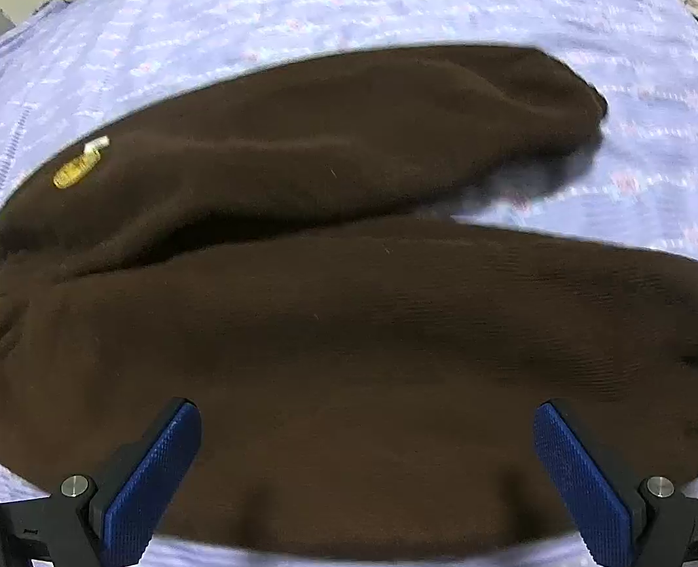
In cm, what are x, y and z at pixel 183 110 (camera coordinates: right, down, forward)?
(-12.8, -13.1, 26.8)

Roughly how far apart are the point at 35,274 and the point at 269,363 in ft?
0.659

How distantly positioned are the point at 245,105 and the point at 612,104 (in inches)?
11.26

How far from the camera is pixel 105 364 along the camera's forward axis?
184mm

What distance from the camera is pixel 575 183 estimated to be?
0.724 ft

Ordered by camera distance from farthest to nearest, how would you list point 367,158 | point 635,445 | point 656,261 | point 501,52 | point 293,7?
point 293,7 > point 501,52 > point 367,158 > point 656,261 > point 635,445

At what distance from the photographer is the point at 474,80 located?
0.228 m

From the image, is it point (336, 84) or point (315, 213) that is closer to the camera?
point (315, 213)

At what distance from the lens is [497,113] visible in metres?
0.214

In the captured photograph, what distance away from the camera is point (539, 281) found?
6.48 inches

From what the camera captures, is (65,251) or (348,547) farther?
(65,251)

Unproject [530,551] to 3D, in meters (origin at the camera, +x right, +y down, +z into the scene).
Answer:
(0.081, 0.122, 0.138)

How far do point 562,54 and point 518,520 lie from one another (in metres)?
0.362

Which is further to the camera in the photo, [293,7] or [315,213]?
[293,7]

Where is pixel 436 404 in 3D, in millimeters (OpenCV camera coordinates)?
(36, 51, 161)

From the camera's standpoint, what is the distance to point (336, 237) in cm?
19.8

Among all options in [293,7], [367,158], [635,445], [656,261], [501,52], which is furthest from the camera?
[293,7]

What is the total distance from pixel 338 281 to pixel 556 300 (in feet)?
0.325

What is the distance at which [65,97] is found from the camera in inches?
14.75

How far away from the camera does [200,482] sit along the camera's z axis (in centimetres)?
15.9

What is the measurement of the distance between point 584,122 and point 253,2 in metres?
0.390

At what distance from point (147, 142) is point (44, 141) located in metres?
0.241

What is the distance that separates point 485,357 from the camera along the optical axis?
16.2 cm
